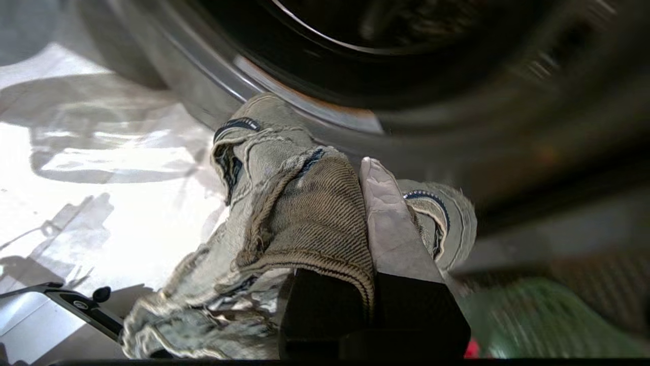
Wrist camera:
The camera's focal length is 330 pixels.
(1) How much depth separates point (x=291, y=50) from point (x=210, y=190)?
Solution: about 313 mm
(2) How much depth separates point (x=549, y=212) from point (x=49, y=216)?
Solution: about 366 mm
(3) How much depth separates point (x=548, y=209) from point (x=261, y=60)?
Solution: about 88 mm
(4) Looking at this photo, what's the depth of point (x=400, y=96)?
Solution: about 420 mm
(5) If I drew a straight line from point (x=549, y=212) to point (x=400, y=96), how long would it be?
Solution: about 224 mm
